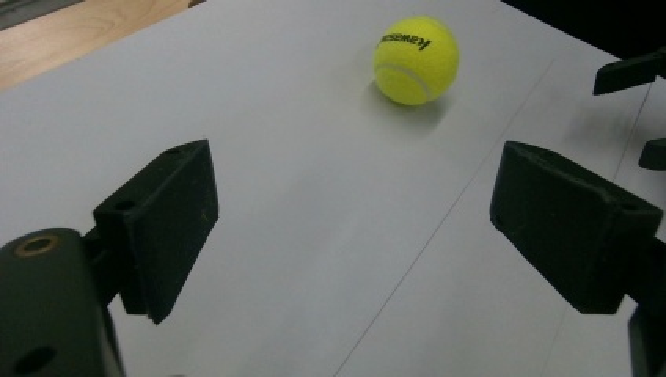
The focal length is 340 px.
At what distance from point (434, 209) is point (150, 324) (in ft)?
0.613

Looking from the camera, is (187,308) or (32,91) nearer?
(187,308)

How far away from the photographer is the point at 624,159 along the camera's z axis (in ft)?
0.970

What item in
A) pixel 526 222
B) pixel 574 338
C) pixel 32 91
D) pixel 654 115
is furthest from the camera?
pixel 654 115

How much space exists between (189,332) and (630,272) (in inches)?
7.19

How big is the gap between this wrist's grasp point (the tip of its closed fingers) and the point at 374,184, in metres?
0.139

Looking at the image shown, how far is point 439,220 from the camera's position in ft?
0.775

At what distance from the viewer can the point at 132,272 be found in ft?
0.225

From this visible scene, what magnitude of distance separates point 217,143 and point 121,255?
0.611ft

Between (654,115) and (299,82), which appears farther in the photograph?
(654,115)

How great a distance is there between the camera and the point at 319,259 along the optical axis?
208 mm

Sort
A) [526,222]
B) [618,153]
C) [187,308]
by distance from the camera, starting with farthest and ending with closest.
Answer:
[618,153] → [187,308] → [526,222]

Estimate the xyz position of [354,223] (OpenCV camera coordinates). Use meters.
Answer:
(0.014, 0.023, 0.225)

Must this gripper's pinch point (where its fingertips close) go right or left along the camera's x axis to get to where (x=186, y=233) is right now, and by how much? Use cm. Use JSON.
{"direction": "left", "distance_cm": 4.1}

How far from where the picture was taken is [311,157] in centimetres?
24.8

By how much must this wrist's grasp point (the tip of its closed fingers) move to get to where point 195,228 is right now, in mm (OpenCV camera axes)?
(-40, 15, -20)

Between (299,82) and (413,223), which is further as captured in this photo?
(299,82)

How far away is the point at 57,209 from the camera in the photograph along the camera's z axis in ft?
0.664

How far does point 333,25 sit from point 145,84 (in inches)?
7.23

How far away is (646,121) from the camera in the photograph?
328 mm

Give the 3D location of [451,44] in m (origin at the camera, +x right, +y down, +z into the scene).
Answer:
(0.087, -0.106, 0.250)

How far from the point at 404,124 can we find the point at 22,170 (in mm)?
266

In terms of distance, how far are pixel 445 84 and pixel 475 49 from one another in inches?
5.10

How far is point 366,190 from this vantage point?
0.240 meters

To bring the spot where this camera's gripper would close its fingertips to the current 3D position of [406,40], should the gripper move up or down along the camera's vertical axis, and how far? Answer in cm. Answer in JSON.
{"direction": "up", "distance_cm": 10.3}

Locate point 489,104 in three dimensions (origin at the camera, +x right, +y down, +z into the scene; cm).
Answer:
(14.3, -7.7, 30.9)

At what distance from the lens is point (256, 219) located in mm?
216
